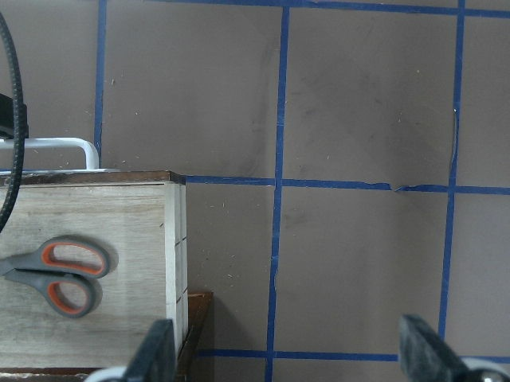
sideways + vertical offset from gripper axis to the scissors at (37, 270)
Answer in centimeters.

The alignment correction needed for the scissors at (37, 270) in the gripper's frame is 23.1 cm to the left and 4.1 cm down.

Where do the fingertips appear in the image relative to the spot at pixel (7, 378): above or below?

In the image, the fingertips are above the spot at pixel (7, 378).

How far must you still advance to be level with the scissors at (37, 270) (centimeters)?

The fingertips would draw level with the scissors at (37, 270) after a forward move of 20.1 cm.

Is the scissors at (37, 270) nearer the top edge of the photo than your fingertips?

Yes.

